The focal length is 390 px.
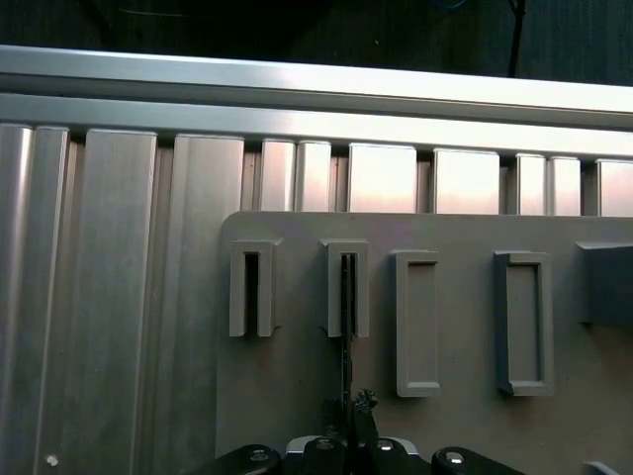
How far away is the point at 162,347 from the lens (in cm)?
16.9

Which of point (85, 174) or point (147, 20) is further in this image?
point (147, 20)

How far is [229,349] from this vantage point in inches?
6.52

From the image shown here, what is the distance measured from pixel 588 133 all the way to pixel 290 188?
14.5cm

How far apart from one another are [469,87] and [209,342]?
6.53 inches

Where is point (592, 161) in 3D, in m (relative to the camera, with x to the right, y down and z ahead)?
(0.133, -0.039, 0.186)

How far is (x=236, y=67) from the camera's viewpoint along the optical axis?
17.7 cm

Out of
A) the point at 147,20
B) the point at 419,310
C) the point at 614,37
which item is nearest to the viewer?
the point at 419,310

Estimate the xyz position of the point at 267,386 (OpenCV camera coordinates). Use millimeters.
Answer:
(-20, 61, 165)

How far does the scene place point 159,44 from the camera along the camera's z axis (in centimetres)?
99.5

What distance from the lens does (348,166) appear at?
0.585 feet

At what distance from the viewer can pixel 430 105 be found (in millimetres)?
182

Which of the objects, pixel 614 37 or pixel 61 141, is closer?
pixel 61 141

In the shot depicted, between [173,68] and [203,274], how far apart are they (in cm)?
9.3

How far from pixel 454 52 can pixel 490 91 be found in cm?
99.2

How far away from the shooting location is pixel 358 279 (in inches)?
5.75

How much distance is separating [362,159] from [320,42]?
0.963 meters

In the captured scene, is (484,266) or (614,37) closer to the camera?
(484,266)

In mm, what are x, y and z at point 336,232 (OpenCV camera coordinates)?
(9, -5, 169)

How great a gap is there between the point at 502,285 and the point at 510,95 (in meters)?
0.090

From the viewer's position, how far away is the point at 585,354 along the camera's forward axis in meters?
0.172

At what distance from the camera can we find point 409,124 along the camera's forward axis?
181 millimetres

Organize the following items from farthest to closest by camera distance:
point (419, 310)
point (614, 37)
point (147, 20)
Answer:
point (614, 37) > point (147, 20) > point (419, 310)
